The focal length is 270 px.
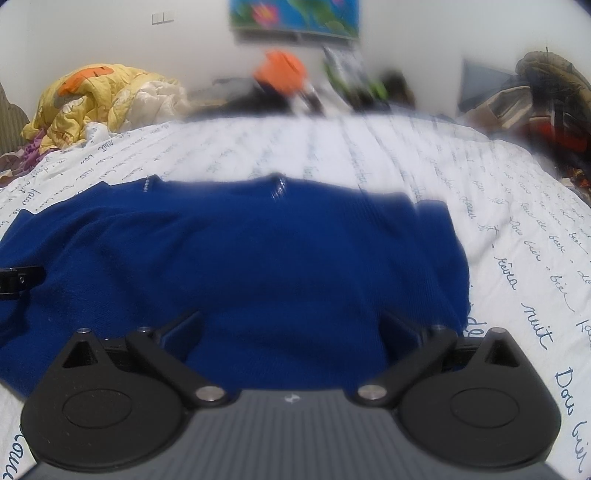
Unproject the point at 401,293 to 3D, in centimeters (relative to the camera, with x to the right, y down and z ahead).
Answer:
(6.1, 2.5, 14.4)

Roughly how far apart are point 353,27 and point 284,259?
2.799 m

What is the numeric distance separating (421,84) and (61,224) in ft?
9.564

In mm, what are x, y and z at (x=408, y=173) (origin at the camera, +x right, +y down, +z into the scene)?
(160, -103, 349)

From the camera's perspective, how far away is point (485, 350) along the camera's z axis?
0.216 ft

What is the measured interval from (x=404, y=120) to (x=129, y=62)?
2014 millimetres

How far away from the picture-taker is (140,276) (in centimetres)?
15.5

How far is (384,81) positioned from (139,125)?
8.146ft

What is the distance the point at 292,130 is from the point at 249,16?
1.967 m

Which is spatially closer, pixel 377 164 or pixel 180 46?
pixel 377 164

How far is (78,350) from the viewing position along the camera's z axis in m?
0.065

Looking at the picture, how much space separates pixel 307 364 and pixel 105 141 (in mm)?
644

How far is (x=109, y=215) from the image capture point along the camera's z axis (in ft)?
0.639

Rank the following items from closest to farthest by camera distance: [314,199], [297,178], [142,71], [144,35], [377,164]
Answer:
[314,199], [297,178], [377,164], [142,71], [144,35]

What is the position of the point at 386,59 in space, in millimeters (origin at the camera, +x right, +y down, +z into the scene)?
(974, -1949, 2247)

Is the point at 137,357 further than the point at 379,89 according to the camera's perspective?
No

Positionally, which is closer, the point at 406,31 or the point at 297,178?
the point at 297,178

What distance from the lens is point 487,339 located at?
72 millimetres

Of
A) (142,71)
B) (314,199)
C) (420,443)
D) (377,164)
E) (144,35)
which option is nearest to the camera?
(420,443)

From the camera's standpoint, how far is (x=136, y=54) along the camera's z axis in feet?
4.715

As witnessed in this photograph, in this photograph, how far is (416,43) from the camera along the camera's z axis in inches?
76.38

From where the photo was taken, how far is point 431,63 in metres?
1.921

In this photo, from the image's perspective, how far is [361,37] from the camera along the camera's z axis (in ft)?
6.648
